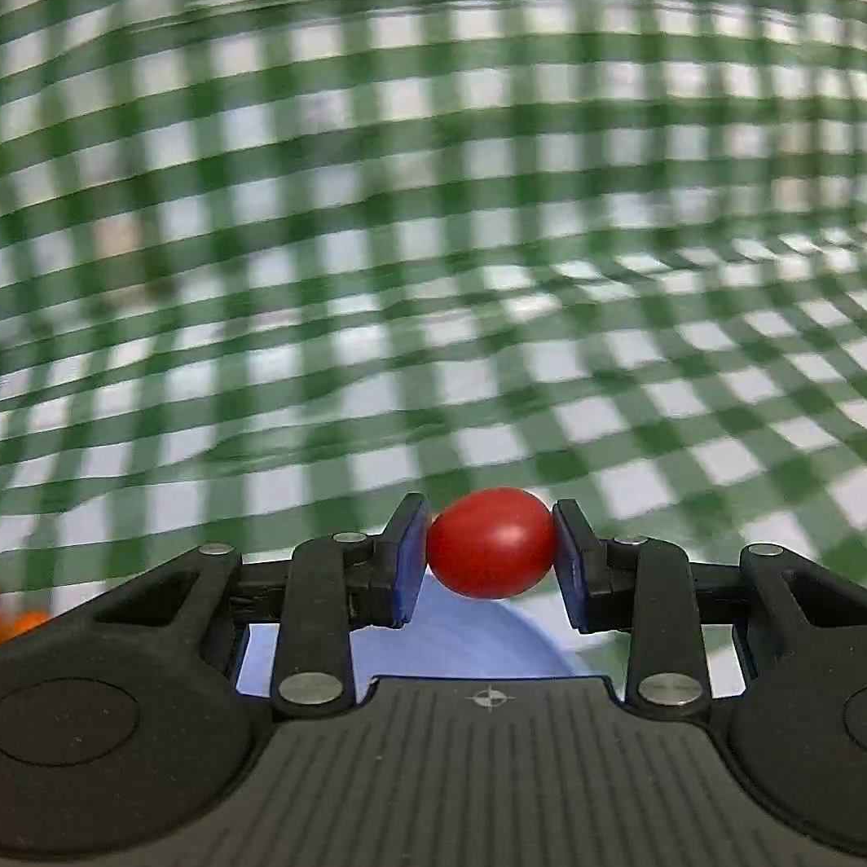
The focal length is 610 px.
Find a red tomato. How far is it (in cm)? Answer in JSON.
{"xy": [490, 544], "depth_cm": 12.7}
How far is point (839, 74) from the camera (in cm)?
49.9
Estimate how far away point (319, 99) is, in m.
0.412
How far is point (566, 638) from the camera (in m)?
0.250
